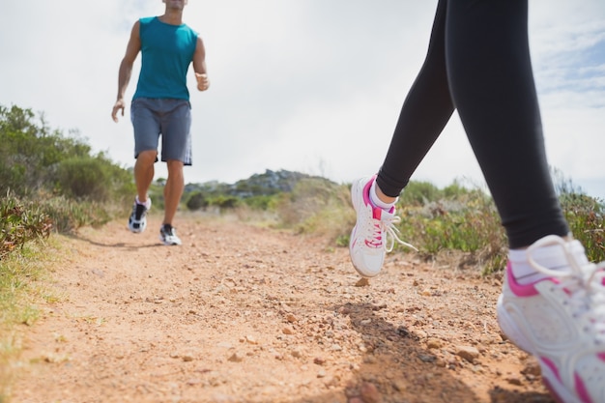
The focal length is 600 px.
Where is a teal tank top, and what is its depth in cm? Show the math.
Position in the image: (164, 59)
Opposite edges: (162, 97), (167, 24)
Apparent span = √((167 - 162)² + (97 - 24)²) = 73 px
Actual span ≈ 50.0 cm
Distance from the camera = focal length · actual span / apparent span = 600 · 50.0 / 73 = 411.0 cm
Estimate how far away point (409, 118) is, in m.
2.286
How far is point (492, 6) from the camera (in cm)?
194.9
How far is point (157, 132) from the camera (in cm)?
415.4
